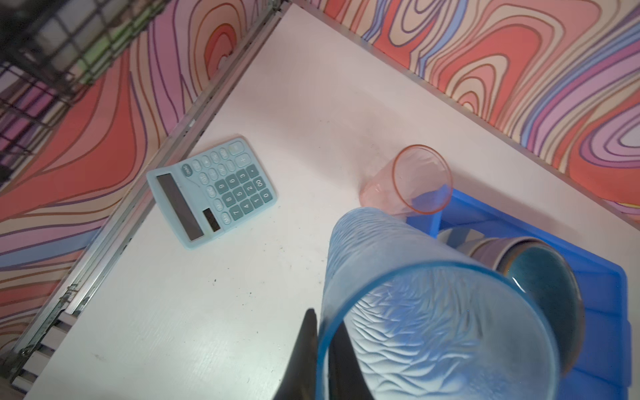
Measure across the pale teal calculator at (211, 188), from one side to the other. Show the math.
Actual size ≈ 11.6 cm
Opposite edges: (195, 155), (231, 228)
Size in the image = √((231 − 195)² + (228 − 155)²) = 81 px
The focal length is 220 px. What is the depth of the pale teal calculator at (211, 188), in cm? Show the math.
Distance = focal length × actual size ÷ size in the image = 220 × 11.6 ÷ 81 = 31.5 cm
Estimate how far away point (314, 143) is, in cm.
40.7
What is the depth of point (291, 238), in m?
0.367
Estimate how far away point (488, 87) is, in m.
0.466
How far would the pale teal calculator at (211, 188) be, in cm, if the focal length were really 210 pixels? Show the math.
Distance = focal length × actual size ÷ size in the image = 210 × 11.6 ÷ 81 = 30.1 cm
